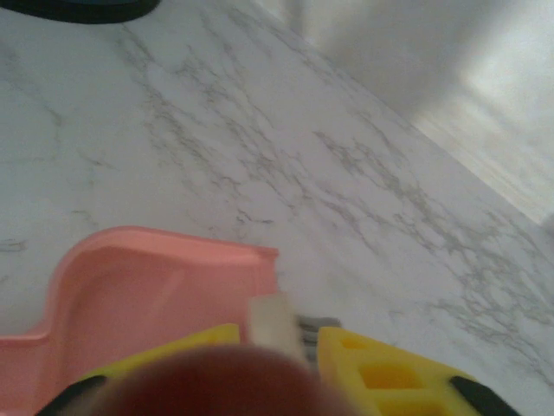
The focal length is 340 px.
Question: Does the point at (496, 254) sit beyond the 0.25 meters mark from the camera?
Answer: Yes.

